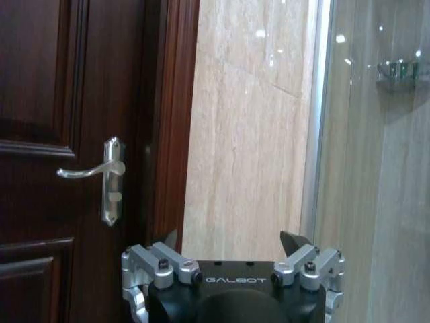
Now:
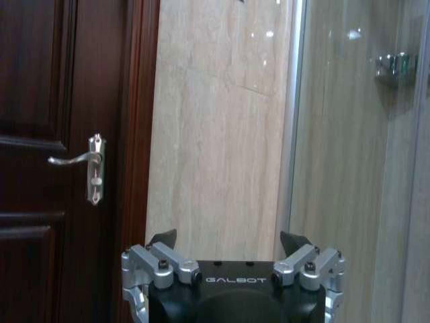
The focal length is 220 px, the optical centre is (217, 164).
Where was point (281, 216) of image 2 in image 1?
[307, 225]
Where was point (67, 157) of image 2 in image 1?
[79, 167]
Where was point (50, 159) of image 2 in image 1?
[59, 172]
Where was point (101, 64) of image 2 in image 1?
[119, 49]
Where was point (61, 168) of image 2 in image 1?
[71, 182]
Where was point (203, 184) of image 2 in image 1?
[237, 196]
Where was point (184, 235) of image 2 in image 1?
[217, 255]
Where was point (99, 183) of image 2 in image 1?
[118, 199]
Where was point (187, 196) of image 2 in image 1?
[222, 210]
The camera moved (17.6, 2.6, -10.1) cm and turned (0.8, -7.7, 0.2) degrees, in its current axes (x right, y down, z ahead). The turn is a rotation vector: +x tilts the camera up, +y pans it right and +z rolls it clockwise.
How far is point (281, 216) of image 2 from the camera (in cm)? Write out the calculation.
Match in image 1: (307, 225)
Lens distortion: small, but non-square pixels can throw off triangulation
Estimated depth ~ 81.3 cm
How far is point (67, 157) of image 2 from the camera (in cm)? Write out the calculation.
Match in image 1: (79, 167)
Lens distortion: small
Without the rotation = (79, 167) rotated by (-0.8, 7.7, -0.2) degrees = (117, 170)
Disparity in x = 117 - 67 = 50 px
Pixels from centre = 117 - 217 = -100 px
Depth = (focal length * move right - pixels from centre * move ahead) / disparity = (220 * 17.6 - (-100) * (-10.1)) / 50 = (3872 - 1010) / 50 = 2862 / 50 = 57.2 cm
